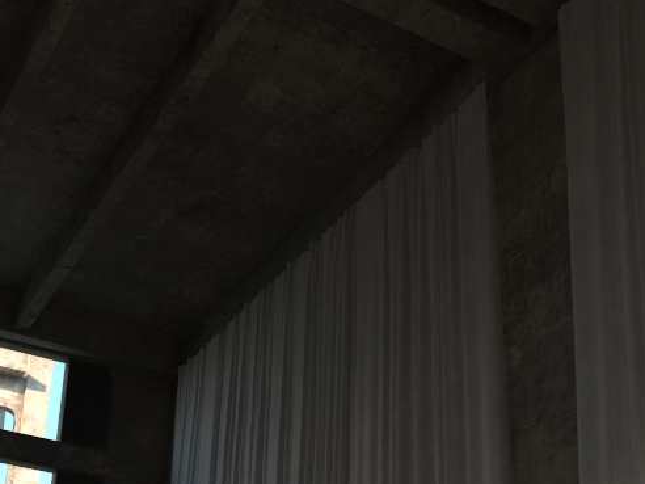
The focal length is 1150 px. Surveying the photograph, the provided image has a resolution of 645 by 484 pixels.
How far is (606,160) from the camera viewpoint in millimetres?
9575

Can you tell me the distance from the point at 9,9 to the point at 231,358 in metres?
5.42

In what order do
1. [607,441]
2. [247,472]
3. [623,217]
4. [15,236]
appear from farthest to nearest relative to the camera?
[15,236] > [247,472] > [623,217] > [607,441]

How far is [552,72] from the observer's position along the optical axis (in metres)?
11.0

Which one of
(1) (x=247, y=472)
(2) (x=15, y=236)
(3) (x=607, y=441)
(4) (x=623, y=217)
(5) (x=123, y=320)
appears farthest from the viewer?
(5) (x=123, y=320)

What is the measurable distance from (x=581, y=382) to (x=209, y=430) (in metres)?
7.80

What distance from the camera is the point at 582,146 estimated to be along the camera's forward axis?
9.92m

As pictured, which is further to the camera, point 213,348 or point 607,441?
point 213,348

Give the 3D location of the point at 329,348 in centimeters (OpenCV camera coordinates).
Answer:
(8, 118, 1302)

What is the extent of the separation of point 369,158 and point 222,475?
14.5 feet

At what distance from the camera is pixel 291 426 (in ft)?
43.9

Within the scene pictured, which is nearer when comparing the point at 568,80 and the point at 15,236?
the point at 568,80

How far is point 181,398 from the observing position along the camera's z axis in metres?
17.0

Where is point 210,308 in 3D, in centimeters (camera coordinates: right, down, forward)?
(-165, 98, 1724)

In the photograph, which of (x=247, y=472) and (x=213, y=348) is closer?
(x=247, y=472)

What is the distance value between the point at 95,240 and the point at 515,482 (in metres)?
8.03

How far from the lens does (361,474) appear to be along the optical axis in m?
11.6

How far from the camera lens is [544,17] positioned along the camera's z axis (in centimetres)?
1116

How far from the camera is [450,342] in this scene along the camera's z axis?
10.8 metres

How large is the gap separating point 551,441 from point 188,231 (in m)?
7.38

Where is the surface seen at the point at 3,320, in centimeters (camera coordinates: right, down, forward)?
(-457, 113, 1681)

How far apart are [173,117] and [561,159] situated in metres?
4.28

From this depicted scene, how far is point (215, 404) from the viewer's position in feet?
51.2
